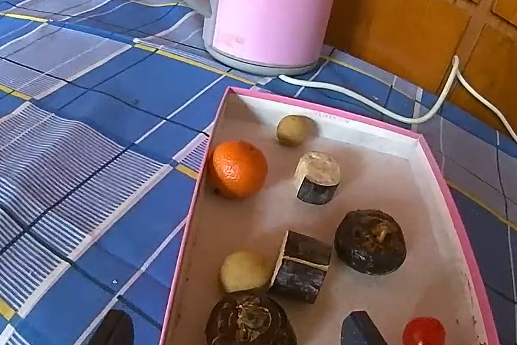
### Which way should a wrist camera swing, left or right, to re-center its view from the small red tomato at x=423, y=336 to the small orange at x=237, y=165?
left

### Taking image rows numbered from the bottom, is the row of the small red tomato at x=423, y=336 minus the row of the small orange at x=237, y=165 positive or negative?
negative

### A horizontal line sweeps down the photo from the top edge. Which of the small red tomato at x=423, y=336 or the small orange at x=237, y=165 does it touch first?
the small orange

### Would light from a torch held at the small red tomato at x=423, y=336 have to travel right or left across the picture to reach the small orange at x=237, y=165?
left

